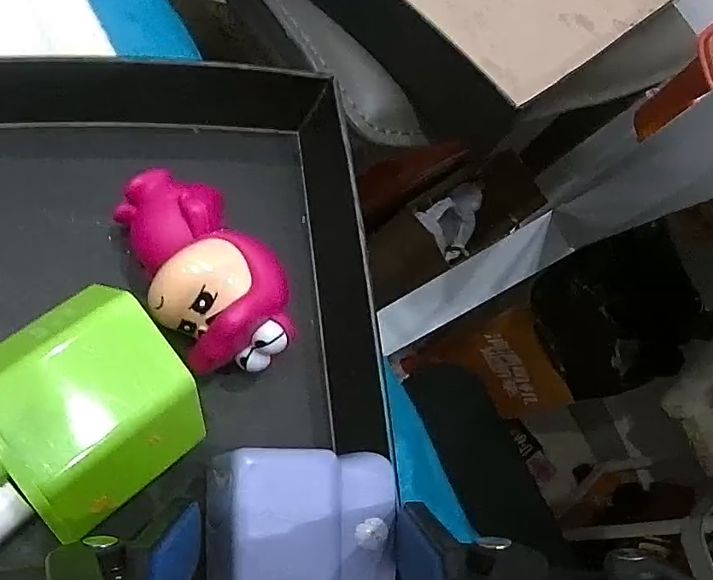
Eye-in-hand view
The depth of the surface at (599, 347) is 55 centimetres.
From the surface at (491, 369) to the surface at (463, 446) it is 17 centimetres.
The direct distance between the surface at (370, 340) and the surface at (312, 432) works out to 4 centimetres.
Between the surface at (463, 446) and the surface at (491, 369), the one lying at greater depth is the surface at (491, 369).
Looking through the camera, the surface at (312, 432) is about 20 centimetres away.
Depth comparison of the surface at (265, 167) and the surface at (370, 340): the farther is the surface at (265, 167).
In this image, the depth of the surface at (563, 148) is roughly 67 centimetres.
